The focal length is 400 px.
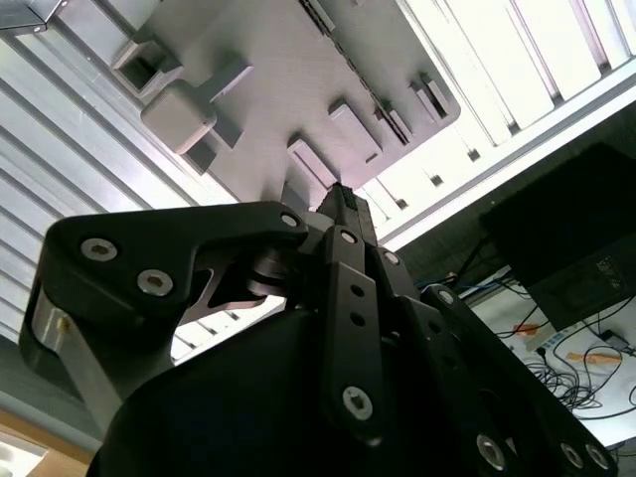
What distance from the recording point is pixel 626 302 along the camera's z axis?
1.272 meters

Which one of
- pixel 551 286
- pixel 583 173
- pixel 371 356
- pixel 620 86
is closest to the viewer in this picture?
pixel 371 356

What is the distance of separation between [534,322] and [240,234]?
4.840 ft

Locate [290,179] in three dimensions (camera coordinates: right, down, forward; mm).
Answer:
(-25, -52, 369)

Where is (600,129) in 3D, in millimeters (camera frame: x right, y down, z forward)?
(821, -306, 1125)

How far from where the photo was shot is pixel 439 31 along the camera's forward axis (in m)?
0.303

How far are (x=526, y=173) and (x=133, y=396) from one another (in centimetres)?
136.0

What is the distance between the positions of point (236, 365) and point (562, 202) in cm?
126.9

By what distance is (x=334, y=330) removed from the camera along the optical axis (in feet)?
0.259

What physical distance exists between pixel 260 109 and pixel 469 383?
0.299 meters

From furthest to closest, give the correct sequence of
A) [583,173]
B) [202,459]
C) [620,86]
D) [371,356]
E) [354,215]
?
1. [583,173]
2. [620,86]
3. [354,215]
4. [371,356]
5. [202,459]

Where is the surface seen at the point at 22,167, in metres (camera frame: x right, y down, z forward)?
(-0.284, -0.066, 0.375)

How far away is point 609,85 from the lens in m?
0.322

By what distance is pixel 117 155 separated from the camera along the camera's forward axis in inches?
14.45

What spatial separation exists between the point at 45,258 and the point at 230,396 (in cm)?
4.4

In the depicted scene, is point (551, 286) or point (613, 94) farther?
point (551, 286)

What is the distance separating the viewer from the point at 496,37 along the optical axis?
0.304 meters

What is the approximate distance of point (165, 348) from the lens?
0.258 feet

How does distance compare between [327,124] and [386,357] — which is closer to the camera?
[386,357]

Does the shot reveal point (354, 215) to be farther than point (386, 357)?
Yes

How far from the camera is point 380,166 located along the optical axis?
0.360 meters

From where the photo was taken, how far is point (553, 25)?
29.9cm

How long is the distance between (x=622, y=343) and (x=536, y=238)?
64.6 centimetres
